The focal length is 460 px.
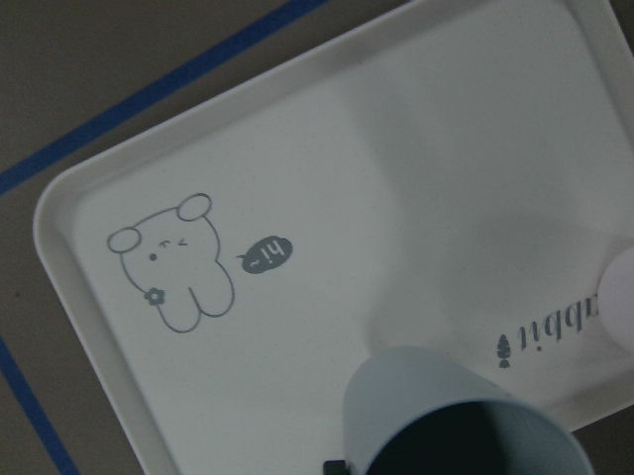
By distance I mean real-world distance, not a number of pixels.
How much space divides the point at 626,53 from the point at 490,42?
0.070 metres

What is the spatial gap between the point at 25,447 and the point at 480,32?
353 mm

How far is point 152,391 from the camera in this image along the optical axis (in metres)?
0.266

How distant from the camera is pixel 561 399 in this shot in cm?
25.6

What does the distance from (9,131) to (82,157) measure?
0.156 feet

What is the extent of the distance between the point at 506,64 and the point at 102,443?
314 mm

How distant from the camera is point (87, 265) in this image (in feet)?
0.873

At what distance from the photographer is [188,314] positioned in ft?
0.869

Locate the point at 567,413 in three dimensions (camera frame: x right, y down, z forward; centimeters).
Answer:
(13.9, 9.7, 25.6)

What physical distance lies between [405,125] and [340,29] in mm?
64

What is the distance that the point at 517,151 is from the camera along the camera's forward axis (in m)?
0.254

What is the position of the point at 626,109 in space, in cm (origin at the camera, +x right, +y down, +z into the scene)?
(16.6, -7.0, 24.6)

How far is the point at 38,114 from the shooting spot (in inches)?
10.44

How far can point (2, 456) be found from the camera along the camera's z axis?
0.270 meters

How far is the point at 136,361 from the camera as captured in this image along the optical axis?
0.874ft

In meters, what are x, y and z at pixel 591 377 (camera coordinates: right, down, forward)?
(0.153, 0.077, 0.256)

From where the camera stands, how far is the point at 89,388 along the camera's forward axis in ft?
0.876

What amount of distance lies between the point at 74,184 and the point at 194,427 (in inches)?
6.16
